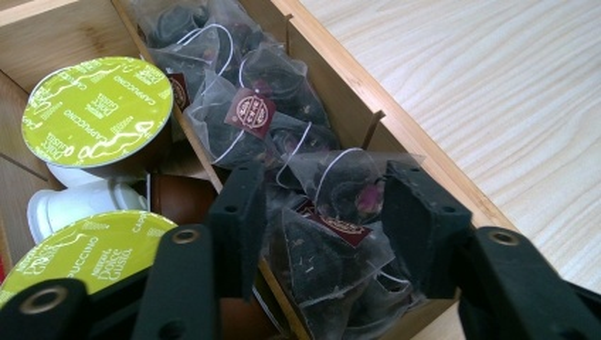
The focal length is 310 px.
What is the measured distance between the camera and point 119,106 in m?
0.12

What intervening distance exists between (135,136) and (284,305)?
78 millimetres

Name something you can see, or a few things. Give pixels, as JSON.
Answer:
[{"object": "mesh tea bag", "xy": [333, 234]}]

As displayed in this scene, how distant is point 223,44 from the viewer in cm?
16.1

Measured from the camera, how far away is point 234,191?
7.9 centimetres

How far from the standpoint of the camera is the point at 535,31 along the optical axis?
255 mm

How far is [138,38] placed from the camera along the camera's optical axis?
0.14 m

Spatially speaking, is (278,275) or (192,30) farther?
(192,30)

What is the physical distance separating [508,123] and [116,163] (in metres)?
0.24

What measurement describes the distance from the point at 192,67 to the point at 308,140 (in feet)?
0.22

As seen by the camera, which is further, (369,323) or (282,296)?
(369,323)

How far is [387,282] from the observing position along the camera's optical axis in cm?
11.9

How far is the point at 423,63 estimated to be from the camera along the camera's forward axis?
0.783ft

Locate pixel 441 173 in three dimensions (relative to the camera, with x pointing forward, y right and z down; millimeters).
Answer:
(114, 52, 1)

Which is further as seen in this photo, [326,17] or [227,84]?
[326,17]

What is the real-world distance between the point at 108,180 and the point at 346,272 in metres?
0.11

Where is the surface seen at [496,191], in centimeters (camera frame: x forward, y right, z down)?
(19.1, 12.3, 1.4)

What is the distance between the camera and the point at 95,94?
118 millimetres
